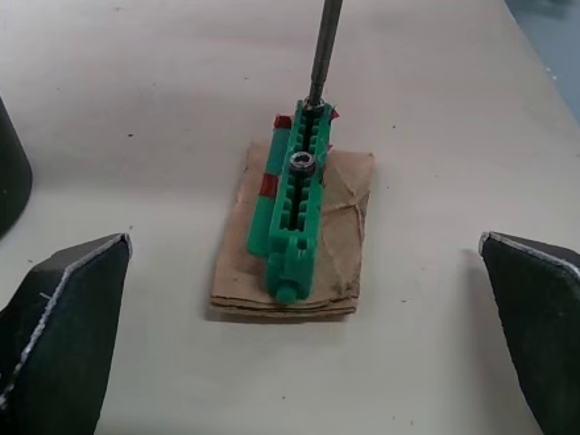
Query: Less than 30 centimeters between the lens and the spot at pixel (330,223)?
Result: Yes.
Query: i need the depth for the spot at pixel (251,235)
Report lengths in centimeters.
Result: 10.1
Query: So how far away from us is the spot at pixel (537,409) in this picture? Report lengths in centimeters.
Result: 8.8
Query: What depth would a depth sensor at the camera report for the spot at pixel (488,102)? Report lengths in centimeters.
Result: 15.1
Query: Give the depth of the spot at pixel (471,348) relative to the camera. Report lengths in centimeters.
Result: 9.8
